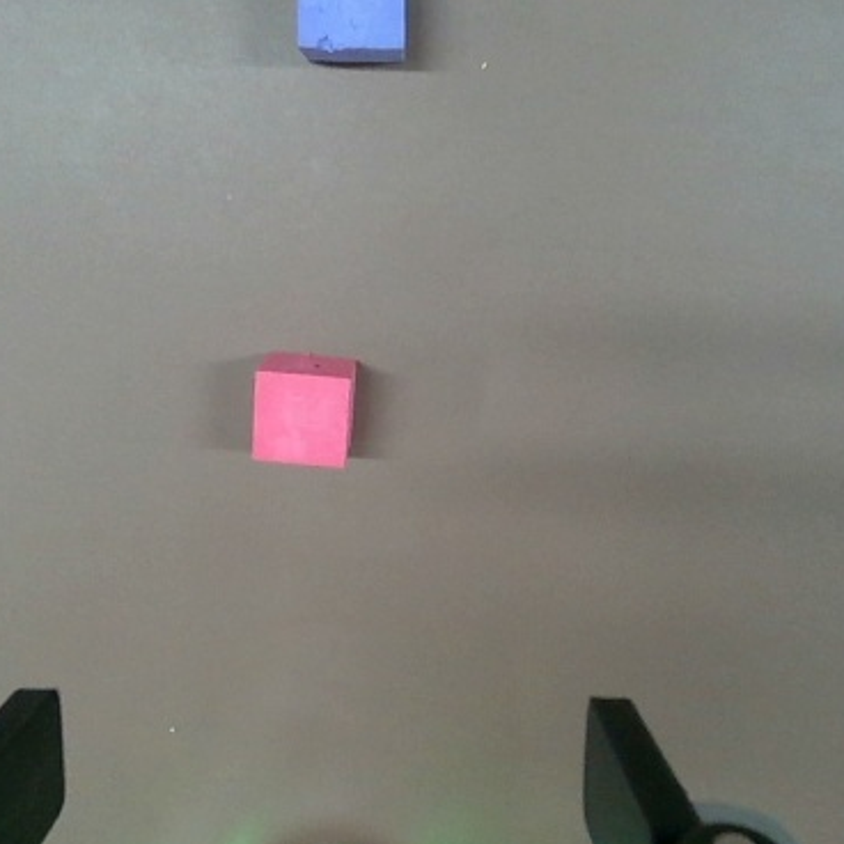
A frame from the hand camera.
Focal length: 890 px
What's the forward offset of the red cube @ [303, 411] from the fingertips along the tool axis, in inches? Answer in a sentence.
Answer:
Depth-wise, along the approach, the red cube @ [303, 411] lies in front of the fingers by 15.7 inches.
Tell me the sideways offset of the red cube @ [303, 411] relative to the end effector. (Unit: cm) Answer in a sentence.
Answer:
The horizontal offset in the image from the tool tip to the red cube @ [303, 411] is 3.9 centimetres left.
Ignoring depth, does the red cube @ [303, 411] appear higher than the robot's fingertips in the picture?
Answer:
Yes.
